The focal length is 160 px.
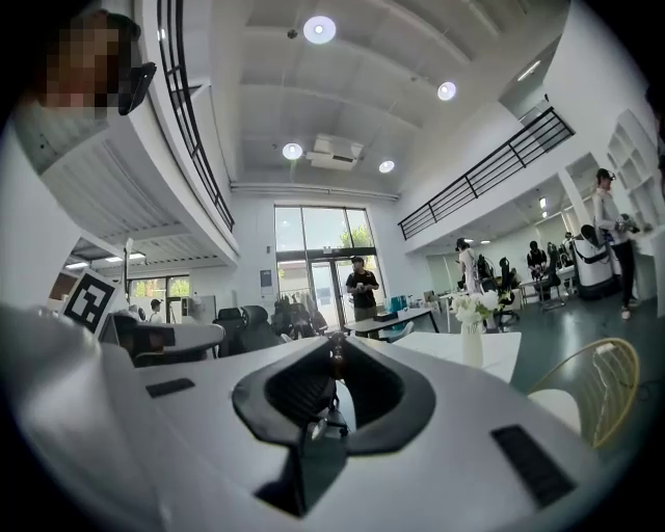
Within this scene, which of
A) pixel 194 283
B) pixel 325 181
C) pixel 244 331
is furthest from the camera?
pixel 325 181

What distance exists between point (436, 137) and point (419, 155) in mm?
883

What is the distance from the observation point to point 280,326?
3.616m

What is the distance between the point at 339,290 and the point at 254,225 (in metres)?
3.281

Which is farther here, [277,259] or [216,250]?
[277,259]

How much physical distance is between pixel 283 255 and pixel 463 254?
4422 mm

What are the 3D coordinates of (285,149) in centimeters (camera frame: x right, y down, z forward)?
(-132.0, -295.8, 345.2)

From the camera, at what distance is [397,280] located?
5278mm

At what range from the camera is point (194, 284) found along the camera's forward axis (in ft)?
11.008

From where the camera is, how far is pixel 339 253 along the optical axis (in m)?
5.208

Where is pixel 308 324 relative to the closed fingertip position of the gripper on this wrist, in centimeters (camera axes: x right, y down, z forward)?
(-48.6, 103.5, 252.8)

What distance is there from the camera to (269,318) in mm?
3771

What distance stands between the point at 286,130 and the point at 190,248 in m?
4.129

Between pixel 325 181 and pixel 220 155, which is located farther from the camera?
pixel 325 181

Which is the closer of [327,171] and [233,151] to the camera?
[233,151]

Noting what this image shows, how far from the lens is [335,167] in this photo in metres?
4.523

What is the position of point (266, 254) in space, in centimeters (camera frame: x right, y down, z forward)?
(-197.1, -25.2, 423.0)

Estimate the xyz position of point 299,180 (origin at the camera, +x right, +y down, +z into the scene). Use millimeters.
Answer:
(-1251, -2850, 4976)

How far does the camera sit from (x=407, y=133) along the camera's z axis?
13.679ft

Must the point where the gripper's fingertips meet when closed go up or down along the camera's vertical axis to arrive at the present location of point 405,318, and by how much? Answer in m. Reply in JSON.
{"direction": "down", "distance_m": 0.629}

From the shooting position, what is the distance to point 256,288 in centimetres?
387.6

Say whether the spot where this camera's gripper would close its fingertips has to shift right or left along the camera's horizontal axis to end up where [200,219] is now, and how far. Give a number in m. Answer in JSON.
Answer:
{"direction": "left", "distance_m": 1.999}

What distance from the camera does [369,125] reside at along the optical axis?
3900 millimetres

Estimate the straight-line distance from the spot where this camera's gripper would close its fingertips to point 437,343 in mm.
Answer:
957

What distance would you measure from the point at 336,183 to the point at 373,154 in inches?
69.80

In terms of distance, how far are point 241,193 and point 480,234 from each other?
8186mm

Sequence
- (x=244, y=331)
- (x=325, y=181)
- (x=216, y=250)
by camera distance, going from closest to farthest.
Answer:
(x=244, y=331), (x=216, y=250), (x=325, y=181)
